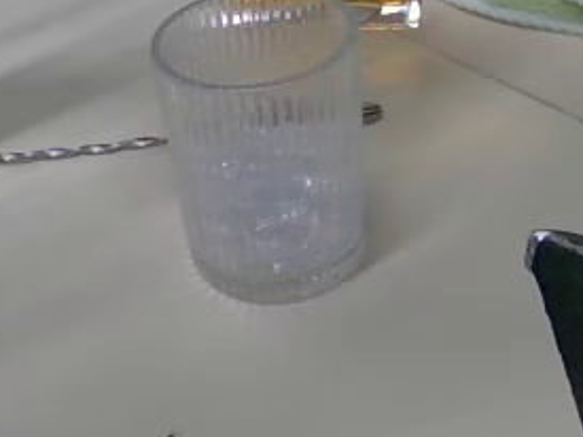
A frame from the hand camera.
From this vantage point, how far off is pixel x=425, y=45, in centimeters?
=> Pixel x=425, y=45 sits about 43.2 cm away.
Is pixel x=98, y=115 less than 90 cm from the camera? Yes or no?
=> yes
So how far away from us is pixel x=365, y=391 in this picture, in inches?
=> The depth is 10.9 in.
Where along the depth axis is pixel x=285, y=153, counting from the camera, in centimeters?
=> The depth is 26.5 cm.
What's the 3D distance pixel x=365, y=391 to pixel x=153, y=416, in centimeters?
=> About 6.9 cm.
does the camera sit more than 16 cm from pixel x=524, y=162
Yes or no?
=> yes
